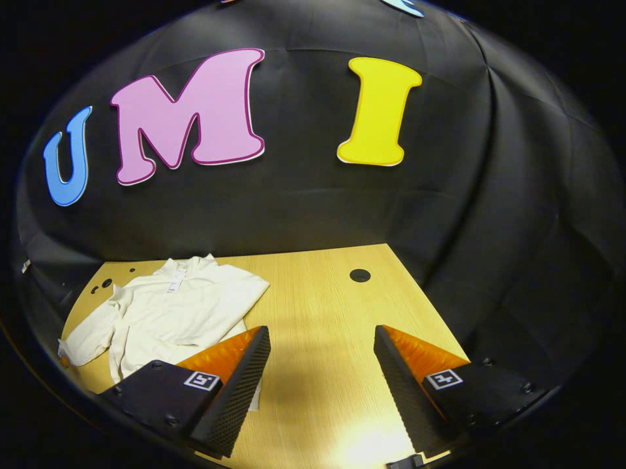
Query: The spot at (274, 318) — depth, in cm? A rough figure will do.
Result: ~41 cm
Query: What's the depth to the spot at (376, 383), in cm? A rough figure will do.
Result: ~26 cm
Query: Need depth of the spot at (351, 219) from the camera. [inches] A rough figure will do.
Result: ~22 in
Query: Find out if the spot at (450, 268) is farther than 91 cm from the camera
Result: No
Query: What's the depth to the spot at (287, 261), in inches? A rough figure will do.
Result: ~23 in
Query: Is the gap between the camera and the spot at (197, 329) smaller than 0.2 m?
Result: No
